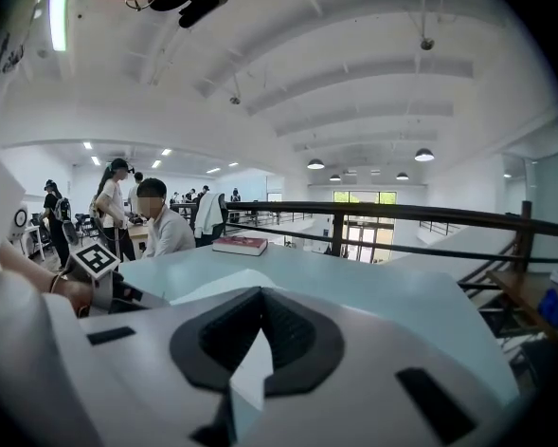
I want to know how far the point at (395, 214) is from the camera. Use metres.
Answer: Approximately 0.66 m.
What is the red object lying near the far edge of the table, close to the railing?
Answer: A red book
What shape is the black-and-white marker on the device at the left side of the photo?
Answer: The marker is square.
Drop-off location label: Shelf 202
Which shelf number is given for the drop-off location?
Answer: Shelf 202
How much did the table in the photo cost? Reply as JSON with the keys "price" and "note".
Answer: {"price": null, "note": "The photo can't show what the table cost."}
